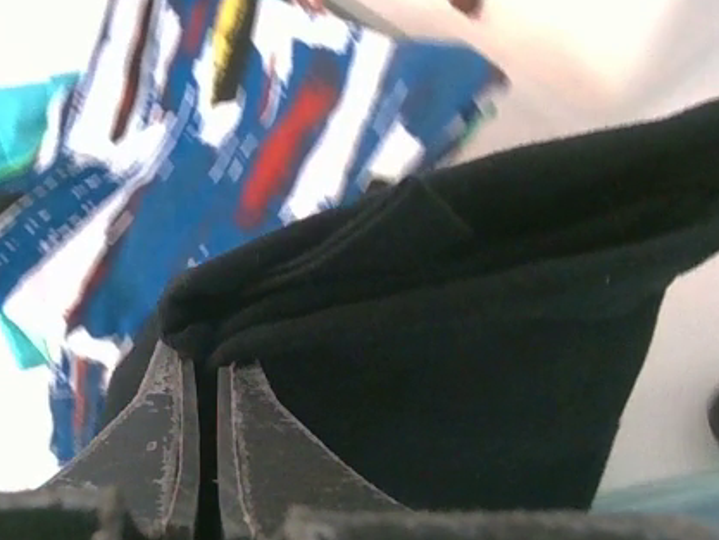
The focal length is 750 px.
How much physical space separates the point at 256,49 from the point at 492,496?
0.34 m

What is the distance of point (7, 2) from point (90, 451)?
0.68 meters

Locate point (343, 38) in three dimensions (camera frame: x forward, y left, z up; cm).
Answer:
(44.3, 1.1, 13.6)

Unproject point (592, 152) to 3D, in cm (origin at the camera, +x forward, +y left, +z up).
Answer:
(15.0, -4.3, 2.2)

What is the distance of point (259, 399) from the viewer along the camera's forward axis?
0.343ft

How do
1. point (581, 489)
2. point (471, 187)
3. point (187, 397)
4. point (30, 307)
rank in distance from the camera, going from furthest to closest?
1. point (30, 307)
2. point (581, 489)
3. point (471, 187)
4. point (187, 397)

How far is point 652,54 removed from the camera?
50.2 centimetres

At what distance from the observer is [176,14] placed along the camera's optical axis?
1.480ft

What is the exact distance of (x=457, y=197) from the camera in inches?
5.66

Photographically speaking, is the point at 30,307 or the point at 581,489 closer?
the point at 581,489

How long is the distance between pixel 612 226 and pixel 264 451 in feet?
0.32

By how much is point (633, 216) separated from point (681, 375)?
0.37 meters

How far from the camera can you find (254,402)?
0.10m

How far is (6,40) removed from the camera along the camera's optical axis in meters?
0.62

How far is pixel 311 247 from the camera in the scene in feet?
0.44

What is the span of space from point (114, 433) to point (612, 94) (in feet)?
1.67

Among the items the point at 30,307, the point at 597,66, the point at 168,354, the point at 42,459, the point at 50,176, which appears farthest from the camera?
the point at 597,66

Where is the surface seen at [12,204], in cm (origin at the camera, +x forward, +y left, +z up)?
(38.5, 19.1, 3.6)

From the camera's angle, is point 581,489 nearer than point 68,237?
Yes

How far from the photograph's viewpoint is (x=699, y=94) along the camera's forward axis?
0.57 metres

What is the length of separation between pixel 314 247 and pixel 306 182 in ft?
0.86

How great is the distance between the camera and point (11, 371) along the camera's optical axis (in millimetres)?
500

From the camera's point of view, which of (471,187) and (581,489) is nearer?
(471,187)
